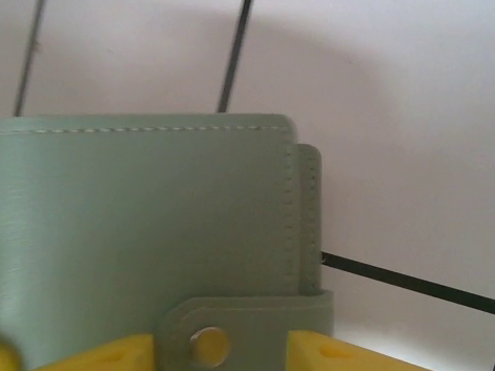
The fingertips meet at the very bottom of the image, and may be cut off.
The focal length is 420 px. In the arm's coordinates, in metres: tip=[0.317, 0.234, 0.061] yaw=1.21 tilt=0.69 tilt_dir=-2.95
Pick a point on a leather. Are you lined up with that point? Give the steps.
Leather: pixel (258, 323)
Where the gripper would land if it went straight down: (221, 354)
Gap right in the image ~ 0.007 m
Gap up in the image ~ 0.006 m
Image right, in the arm's axes = (cos(yaw), sin(yaw)) = (cos(1.21), sin(1.21)) = (0.353, 0.936)
Image up, in the arm's axes = (-sin(yaw), cos(yaw)) = (-0.936, 0.353)
Move = gap right * image right + gap up * image up = 0.007 * (0.353, 0.936) + 0.006 * (-0.936, 0.353) = (-0.003, 0.009) m
Goal = tip + move = (0.317, 0.234) + (-0.003, 0.009) = (0.314, 0.243) m
Length of the move = sqrt((-0.003)**2 + 0.009**2) = 0.009 m
Lined up (within 0.02 m)? 0.009 < 0.02, so yes
